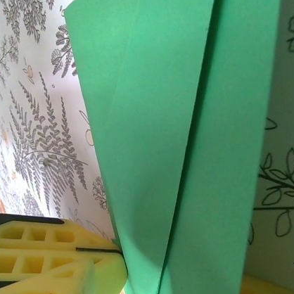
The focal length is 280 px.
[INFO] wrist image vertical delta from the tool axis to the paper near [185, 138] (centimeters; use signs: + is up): +5
